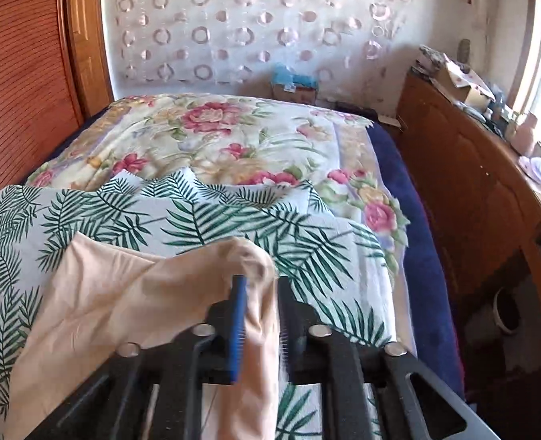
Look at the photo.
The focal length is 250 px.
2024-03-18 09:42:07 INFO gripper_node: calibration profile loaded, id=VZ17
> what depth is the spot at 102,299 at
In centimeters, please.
17.8 cm or so.
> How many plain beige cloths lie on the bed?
There is one plain beige cloth on the bed.
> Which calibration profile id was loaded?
VZ17
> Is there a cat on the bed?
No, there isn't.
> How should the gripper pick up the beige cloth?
Pinch a raised fold gently and lift slowly so it doesn't drag the bedding beneath.
